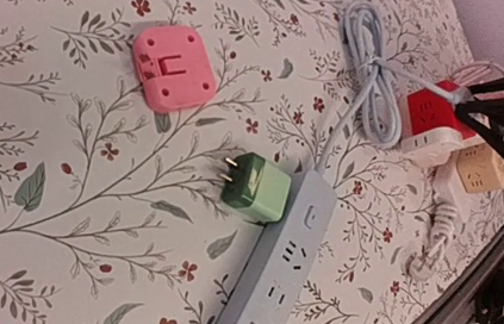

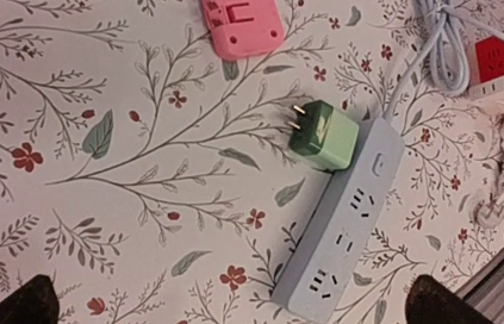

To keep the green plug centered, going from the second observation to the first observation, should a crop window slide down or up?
Down.
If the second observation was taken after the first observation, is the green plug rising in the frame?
Yes.
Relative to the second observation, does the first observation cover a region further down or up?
Up.
